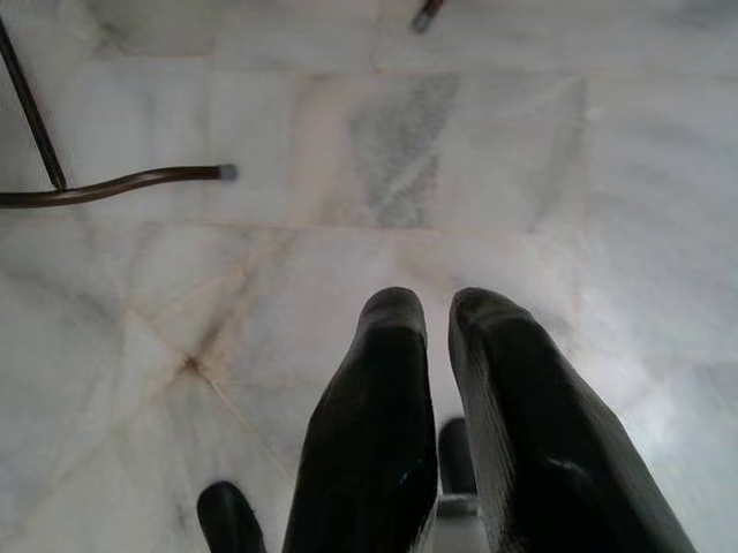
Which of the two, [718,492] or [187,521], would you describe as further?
[187,521]

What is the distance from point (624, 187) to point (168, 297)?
701 millimetres

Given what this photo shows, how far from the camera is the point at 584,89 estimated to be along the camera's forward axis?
701mm

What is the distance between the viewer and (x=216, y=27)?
837 mm

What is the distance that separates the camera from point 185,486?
66.9 cm

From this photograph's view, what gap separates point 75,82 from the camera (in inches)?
33.58

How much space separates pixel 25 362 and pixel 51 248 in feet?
0.647

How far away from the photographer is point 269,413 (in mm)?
667

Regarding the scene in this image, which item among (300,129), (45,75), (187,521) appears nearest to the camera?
(187,521)

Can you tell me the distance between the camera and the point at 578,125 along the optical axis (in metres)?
0.682

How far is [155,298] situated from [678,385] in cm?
76.3

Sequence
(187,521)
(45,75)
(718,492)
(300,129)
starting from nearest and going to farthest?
1. (718,492)
2. (187,521)
3. (300,129)
4. (45,75)

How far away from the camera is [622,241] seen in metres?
0.640

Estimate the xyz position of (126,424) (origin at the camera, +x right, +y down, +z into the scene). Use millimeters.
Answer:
(-370, 231, 702)

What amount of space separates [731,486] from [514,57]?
662mm

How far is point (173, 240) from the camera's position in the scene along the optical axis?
2.469 feet

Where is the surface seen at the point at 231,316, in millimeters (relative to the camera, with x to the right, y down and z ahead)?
(-210, 66, 703)

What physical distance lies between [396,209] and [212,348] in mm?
347

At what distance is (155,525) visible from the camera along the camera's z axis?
66.7cm

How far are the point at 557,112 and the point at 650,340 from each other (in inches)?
13.89

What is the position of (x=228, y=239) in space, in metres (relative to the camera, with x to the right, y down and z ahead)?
(-0.222, -0.054, 0.732)
